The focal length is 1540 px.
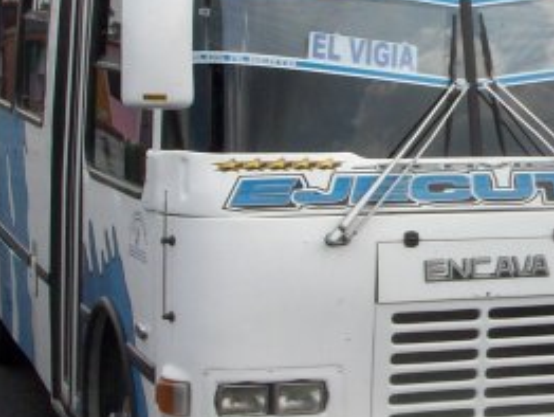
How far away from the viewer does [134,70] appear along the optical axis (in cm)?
453

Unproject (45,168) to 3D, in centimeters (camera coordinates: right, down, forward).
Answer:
(-102, -18, 691)

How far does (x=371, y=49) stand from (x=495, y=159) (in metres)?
0.54

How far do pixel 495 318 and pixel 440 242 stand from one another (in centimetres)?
31

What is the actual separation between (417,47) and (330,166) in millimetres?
535

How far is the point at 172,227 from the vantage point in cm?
482

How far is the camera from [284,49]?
4930 millimetres

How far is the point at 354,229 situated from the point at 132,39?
34.9 inches

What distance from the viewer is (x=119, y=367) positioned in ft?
18.8

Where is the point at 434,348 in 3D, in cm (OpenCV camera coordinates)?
(49, 44, 484)

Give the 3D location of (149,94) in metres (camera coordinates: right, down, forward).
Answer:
(-0.37, -0.33, 4.51)

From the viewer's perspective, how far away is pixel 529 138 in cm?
498

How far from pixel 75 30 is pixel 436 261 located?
2257mm

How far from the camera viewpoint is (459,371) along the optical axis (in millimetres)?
4859

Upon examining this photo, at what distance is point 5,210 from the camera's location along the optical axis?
818 centimetres

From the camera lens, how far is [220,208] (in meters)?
4.71

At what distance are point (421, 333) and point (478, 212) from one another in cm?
42

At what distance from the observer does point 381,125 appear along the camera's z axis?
4.94 m
